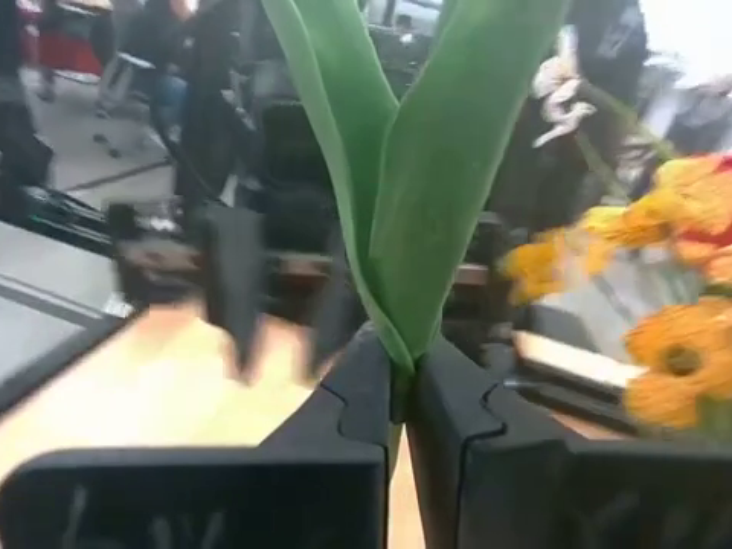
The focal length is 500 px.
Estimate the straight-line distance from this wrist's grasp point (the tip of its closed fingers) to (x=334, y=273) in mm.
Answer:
97

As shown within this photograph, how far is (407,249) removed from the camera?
0.093 metres

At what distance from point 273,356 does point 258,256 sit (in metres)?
0.329

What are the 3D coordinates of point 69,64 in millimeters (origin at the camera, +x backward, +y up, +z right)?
(-3332, 1459, -2067)

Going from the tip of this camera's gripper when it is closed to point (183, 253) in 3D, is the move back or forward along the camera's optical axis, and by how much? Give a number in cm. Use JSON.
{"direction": "forward", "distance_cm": 11.7}

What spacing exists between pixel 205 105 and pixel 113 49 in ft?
11.339

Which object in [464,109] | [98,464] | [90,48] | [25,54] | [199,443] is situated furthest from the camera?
[90,48]

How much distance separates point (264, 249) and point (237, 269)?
0.101ft

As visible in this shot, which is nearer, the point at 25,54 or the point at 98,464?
the point at 98,464

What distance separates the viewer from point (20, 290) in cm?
171.8

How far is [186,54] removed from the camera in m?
0.500

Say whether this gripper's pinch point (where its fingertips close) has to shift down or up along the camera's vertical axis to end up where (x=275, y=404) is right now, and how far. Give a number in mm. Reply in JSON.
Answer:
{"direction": "down", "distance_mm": 103}

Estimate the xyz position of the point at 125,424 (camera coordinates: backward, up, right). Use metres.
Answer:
(-0.385, -0.119, -0.191)

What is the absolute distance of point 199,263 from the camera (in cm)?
22.0

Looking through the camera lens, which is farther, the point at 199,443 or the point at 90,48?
the point at 90,48

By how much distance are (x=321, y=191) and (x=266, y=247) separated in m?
0.039

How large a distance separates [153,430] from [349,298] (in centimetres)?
28.1

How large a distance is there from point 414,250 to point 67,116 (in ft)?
14.135

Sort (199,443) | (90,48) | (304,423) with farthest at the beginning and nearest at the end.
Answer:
(90,48), (199,443), (304,423)

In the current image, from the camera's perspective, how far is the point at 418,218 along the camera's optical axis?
0.300 ft

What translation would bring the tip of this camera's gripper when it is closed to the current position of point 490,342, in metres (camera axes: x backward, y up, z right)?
(-0.492, -0.063, 0.142)

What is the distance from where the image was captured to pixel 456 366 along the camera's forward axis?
0.280 feet

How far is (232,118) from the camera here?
529mm

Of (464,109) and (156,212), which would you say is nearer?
(464,109)

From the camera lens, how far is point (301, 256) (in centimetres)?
23.4

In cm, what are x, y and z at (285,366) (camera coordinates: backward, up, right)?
(-51.3, -9.6, -8.4)

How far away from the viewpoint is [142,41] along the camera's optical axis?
325.3 centimetres
